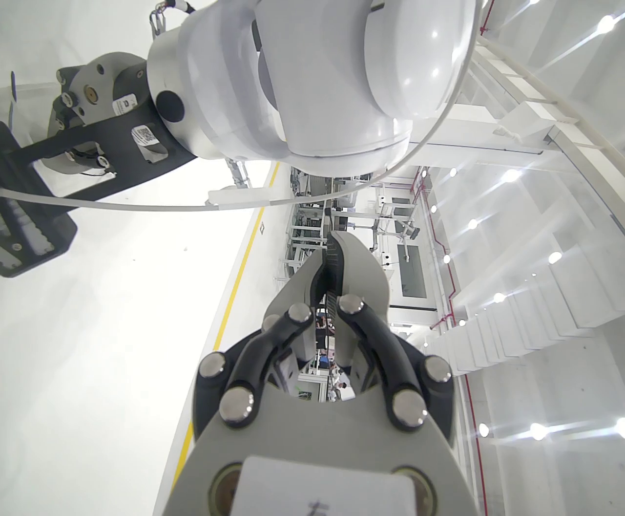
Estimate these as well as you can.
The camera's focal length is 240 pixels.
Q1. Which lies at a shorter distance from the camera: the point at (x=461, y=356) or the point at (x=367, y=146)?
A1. The point at (x=367, y=146).

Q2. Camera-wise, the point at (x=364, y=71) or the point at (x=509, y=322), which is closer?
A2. The point at (x=364, y=71).

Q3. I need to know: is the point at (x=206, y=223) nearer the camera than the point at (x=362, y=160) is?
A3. Nope.

